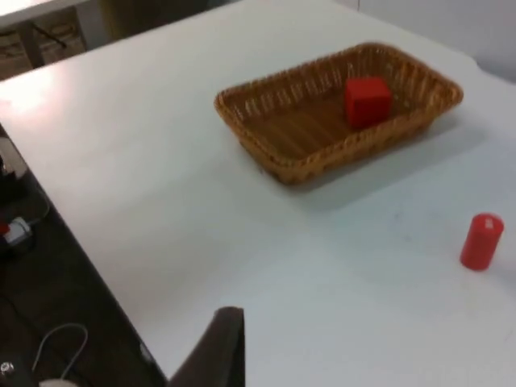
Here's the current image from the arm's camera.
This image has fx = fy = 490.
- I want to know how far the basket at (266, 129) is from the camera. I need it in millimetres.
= 690
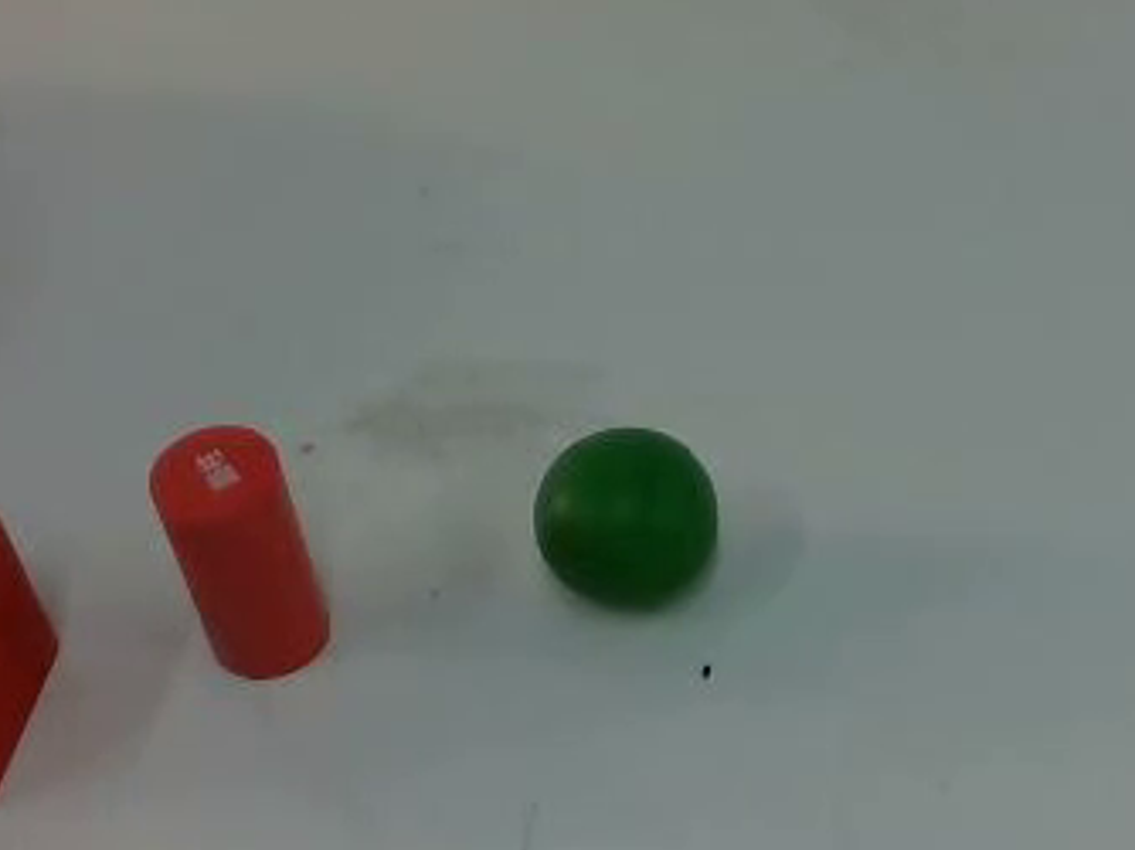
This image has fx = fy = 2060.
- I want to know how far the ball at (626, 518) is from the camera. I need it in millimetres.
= 480
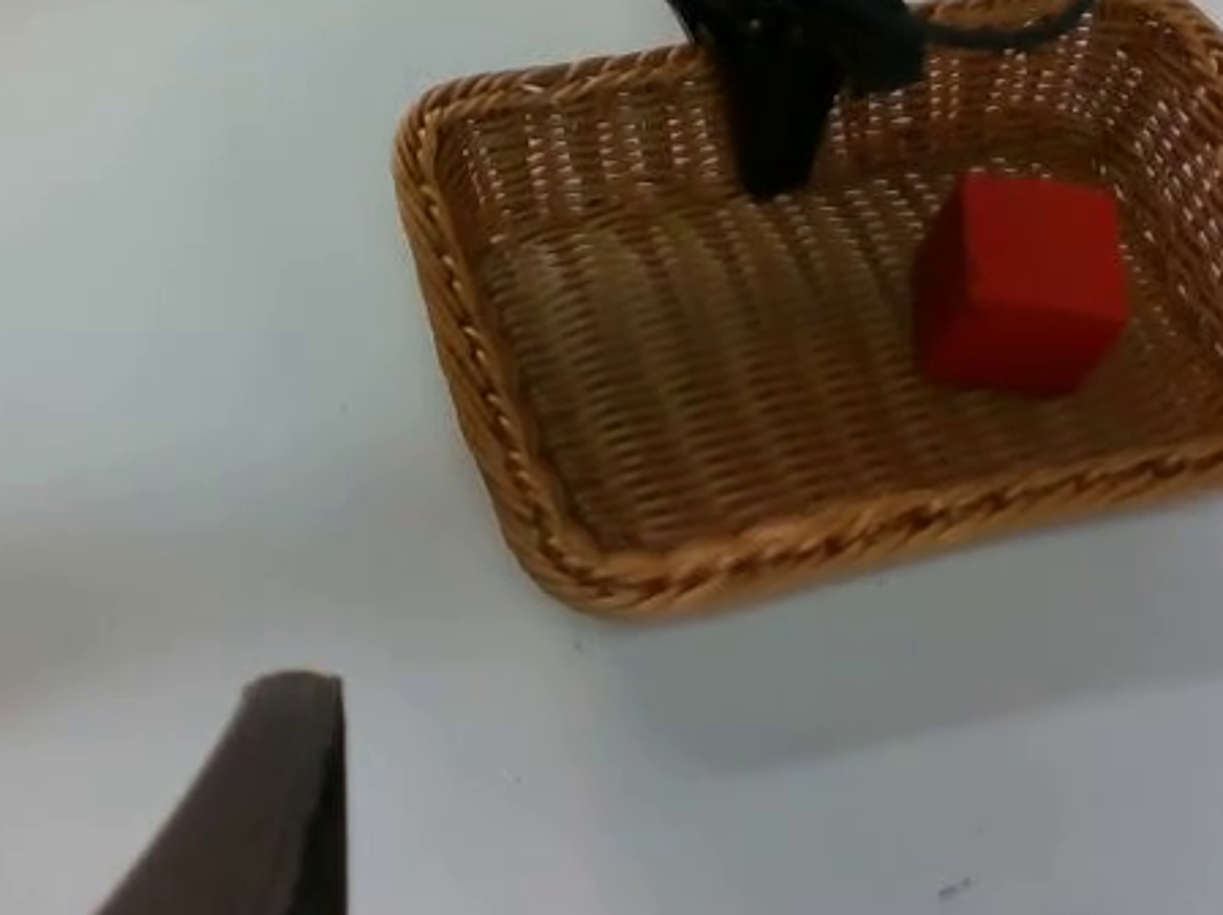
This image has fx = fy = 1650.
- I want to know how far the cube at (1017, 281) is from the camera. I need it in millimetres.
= 530
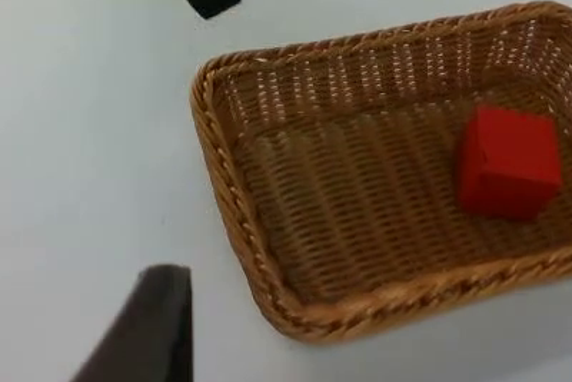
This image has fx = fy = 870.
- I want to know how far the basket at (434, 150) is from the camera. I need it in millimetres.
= 603
